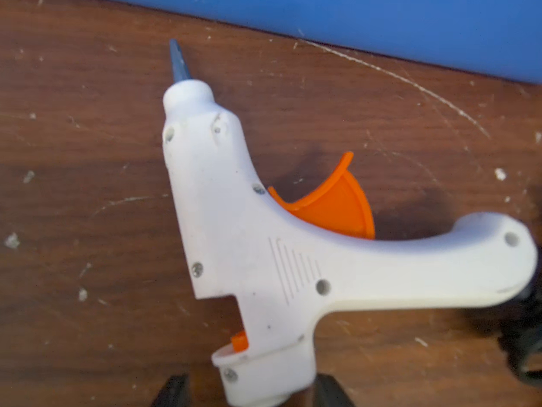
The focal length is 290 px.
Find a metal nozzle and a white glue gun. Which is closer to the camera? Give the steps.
Metal nozzle: at (178, 61), depth ≈ 11.9 cm
White glue gun: at (295, 268), depth ≈ 8.3 cm
Compare the depths: 8.3 < 11.9
Closer: white glue gun
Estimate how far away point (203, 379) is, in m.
0.101
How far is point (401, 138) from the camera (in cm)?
12.6
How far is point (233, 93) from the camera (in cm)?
12.4
